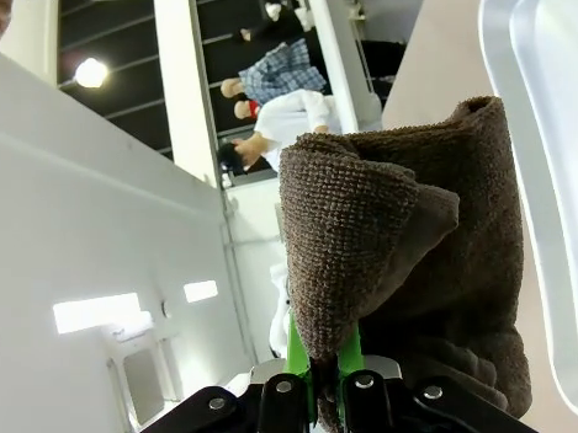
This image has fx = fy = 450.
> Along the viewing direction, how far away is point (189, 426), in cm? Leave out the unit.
9.6
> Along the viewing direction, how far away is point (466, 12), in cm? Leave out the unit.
42.3
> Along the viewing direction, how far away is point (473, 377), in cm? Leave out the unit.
13.4
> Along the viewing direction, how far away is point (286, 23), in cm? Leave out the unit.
469.3
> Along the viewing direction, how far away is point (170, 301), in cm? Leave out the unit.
386.9
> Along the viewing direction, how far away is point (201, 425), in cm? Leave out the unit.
9.6
